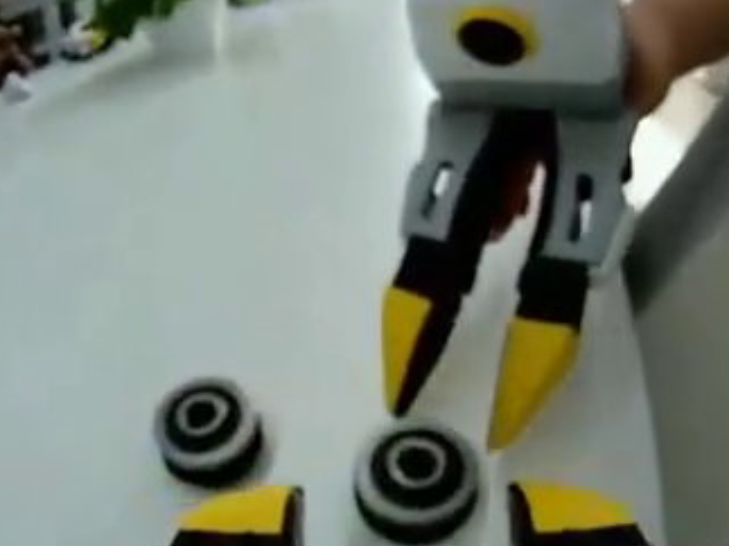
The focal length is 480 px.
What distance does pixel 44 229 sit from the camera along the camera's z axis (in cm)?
32.3

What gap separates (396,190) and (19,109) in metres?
0.762

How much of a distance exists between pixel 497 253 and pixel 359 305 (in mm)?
87

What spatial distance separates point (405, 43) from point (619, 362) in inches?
25.53

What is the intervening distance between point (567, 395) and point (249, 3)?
149.4cm

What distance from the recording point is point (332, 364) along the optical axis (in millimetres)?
212

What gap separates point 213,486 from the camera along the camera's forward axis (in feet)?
0.540

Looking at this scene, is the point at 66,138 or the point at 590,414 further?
the point at 66,138

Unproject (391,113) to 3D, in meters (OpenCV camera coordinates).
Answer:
(0.025, -0.154, 0.446)

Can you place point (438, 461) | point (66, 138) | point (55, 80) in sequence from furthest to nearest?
point (55, 80), point (66, 138), point (438, 461)

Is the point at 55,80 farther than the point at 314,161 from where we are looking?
Yes

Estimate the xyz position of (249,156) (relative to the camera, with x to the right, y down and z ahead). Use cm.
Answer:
(-9.8, -9.7, 38.8)

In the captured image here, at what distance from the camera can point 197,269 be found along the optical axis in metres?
0.270

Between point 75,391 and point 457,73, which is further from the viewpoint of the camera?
point 75,391

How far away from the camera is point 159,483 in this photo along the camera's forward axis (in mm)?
165

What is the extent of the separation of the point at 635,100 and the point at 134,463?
0.867 ft

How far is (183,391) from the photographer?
178mm

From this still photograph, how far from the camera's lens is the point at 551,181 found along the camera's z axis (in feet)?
0.542

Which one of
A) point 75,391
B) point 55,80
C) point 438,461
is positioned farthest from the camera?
point 55,80

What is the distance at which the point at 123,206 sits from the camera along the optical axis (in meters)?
0.337

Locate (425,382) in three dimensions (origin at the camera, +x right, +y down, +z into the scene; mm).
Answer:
(24, 44, 190)

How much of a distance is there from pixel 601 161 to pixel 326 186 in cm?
21.8

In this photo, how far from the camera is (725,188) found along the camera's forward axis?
20.9 centimetres
